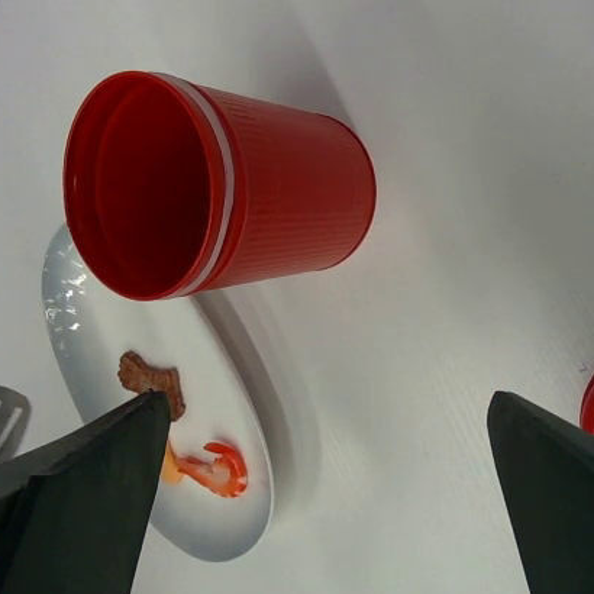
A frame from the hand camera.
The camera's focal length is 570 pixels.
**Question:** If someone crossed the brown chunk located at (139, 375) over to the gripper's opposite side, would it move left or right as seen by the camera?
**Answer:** right

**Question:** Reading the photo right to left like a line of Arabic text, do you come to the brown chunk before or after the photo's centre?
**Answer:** after

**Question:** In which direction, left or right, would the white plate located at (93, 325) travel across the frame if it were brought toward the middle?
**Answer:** right

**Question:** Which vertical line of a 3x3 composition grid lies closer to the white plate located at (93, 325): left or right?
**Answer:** left

